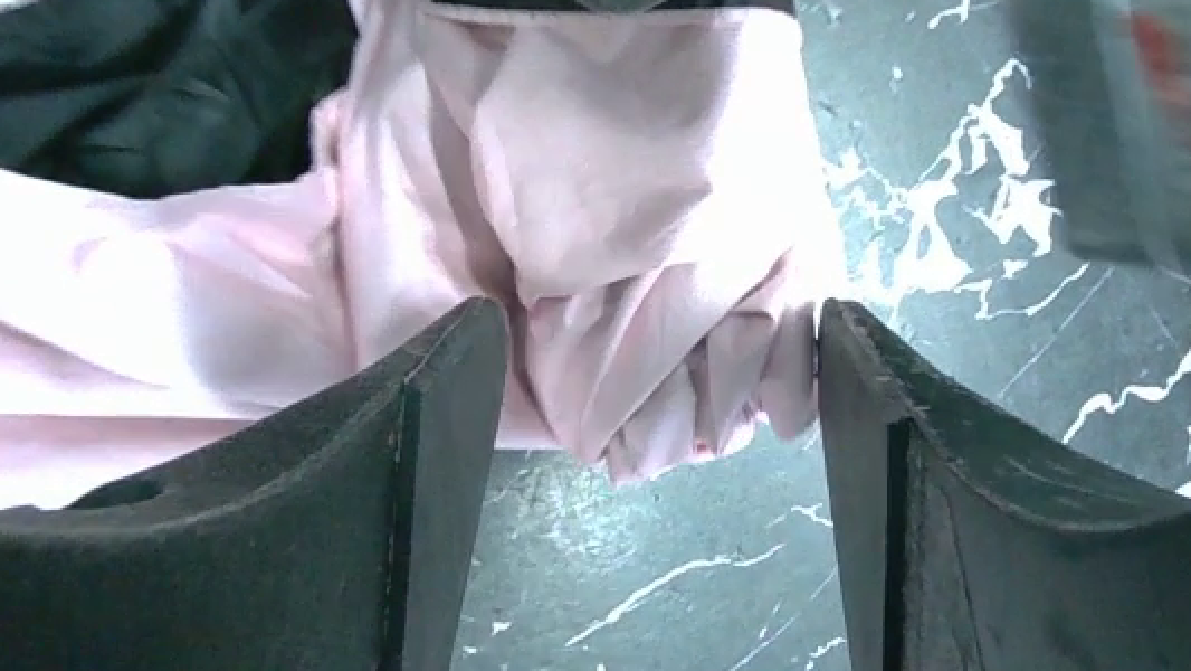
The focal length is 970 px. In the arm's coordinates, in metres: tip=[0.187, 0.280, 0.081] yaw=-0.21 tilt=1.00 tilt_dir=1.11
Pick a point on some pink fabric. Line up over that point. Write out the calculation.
Pink fabric: pixel (32, 338)
Going straight down, the gripper lands at: (656, 319)
Offset right in the image ≈ -0.088 m
Offset up in the image ≈ -0.001 m
Image right, in the arm's axes = (cos(yaw), sin(yaw)) = (cos(-0.21), sin(-0.21)) = (0.978, -0.208)
Image up, in the arm's axes = (-sin(yaw), cos(yaw)) = (0.208, 0.978)
Move = offset right × image right + offset up × image up = -0.088 × (0.978, -0.208) + (-0.001) × (0.208, 0.978) = (-0.086, 0.017) m
New position = tip + move = (0.187, 0.280) + (-0.086, 0.017) = (0.101, 0.297) m
Distance to move = √((-0.086)² + 0.017²) = 0.088 m
Already lined up (within 0.02 m)? 0.088 ≥ 0.02, so no
